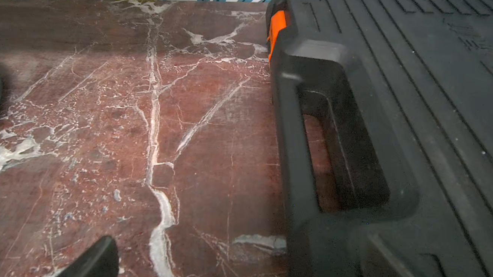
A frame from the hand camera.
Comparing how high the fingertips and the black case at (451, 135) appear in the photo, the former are lower.
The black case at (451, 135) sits 131 mm from the gripper's fingertips.
